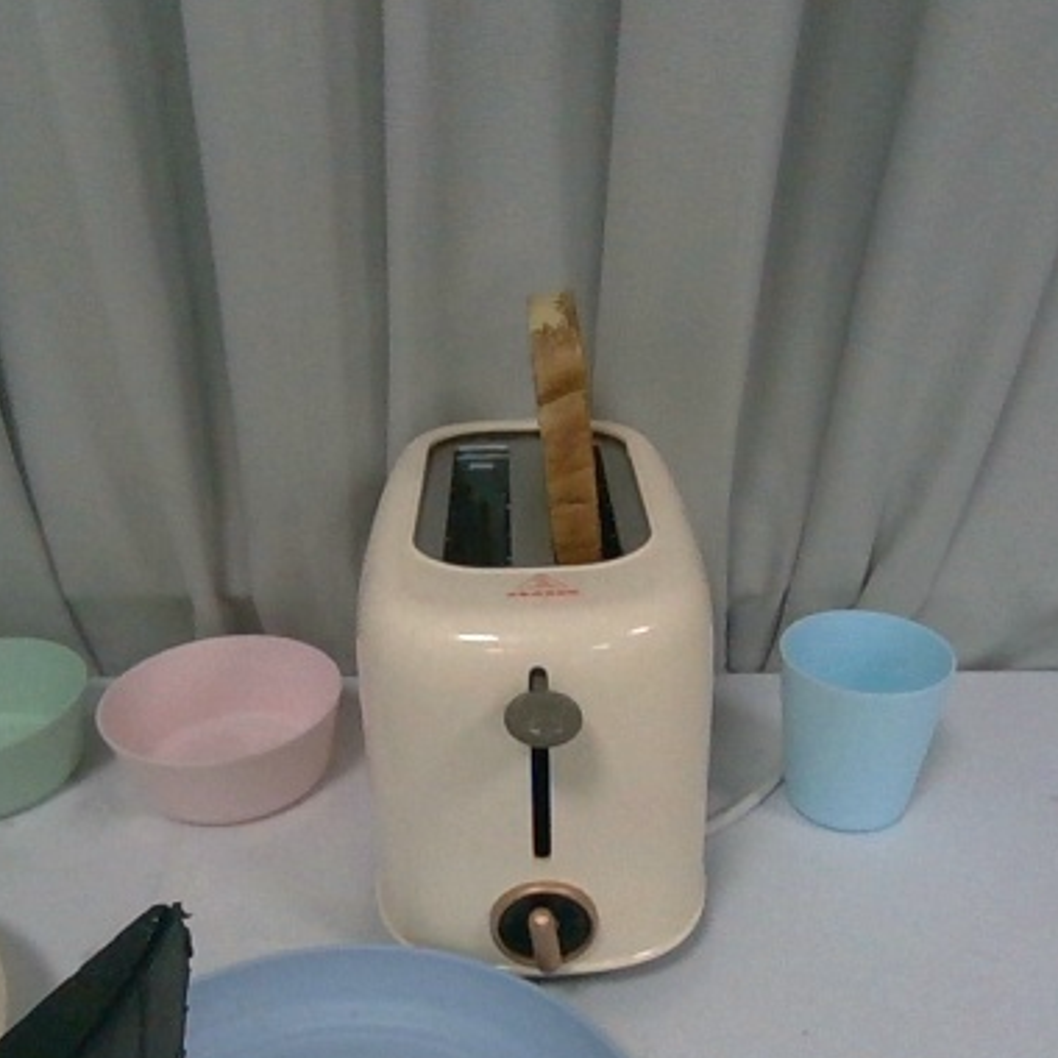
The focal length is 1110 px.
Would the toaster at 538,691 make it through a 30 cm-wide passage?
Yep.
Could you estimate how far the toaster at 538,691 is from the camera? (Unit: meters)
~0.359 m.
